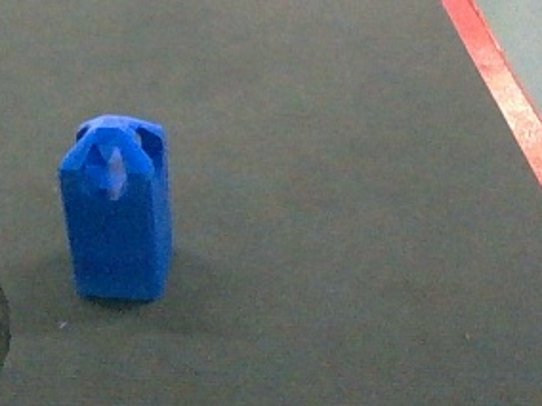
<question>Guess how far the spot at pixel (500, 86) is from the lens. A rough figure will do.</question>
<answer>It's about 63 cm away.</answer>
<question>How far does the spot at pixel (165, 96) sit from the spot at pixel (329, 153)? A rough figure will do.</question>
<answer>15 cm</answer>
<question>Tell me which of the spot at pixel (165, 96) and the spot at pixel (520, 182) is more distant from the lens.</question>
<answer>It's the spot at pixel (165, 96).</answer>
